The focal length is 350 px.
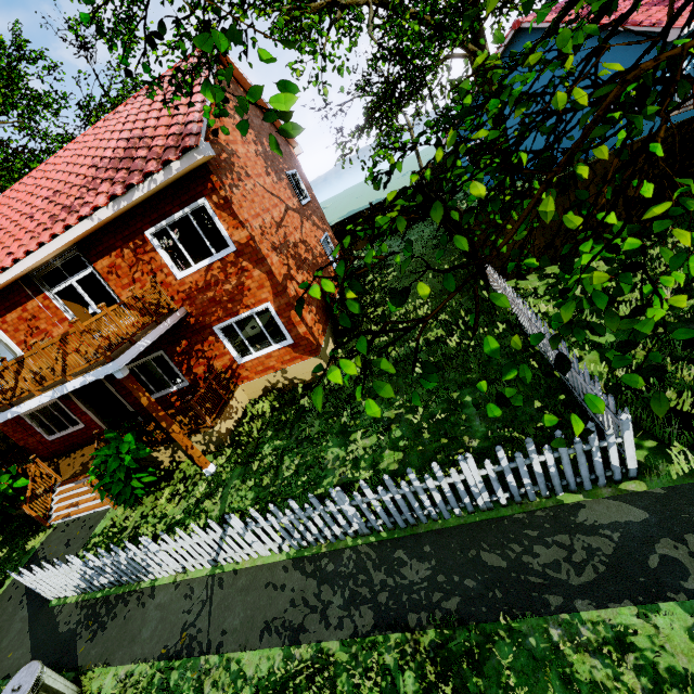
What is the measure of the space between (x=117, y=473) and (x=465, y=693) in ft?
25.4

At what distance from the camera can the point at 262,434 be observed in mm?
9555

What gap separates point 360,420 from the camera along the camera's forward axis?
8.24 meters

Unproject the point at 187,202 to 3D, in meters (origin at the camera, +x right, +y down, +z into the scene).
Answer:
(-3.96, -3.59, 8.60)

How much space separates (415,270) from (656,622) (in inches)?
523

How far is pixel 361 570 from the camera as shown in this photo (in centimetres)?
532

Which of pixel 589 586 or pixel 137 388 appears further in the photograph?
pixel 137 388

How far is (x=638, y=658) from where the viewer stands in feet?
11.1

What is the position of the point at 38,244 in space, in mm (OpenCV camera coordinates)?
(-7883, -2619, 8867)

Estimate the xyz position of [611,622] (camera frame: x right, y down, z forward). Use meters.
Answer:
(2.80, 2.92, 3.67)

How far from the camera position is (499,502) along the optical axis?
525cm

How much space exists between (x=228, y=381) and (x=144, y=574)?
533 cm

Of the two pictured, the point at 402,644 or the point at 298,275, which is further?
the point at 298,275

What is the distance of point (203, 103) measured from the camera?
27.6 ft

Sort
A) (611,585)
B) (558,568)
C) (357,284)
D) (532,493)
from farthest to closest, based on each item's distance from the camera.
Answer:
1. (532,493)
2. (558,568)
3. (611,585)
4. (357,284)

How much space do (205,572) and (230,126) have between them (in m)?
11.5

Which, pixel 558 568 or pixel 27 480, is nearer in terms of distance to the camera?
pixel 558 568

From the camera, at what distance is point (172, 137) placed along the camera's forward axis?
800 centimetres

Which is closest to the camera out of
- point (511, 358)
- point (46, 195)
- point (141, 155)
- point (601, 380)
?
point (601, 380)

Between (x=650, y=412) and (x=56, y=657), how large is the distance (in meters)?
11.4

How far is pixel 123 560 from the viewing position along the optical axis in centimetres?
687

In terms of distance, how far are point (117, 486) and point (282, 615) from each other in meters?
5.51

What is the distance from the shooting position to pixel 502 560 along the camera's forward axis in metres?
4.60
